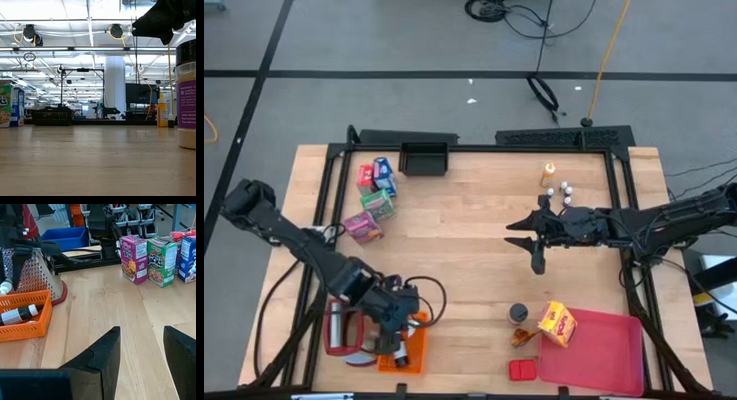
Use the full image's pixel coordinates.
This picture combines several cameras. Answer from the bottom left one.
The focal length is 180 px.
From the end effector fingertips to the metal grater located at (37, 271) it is 399 millimetres.
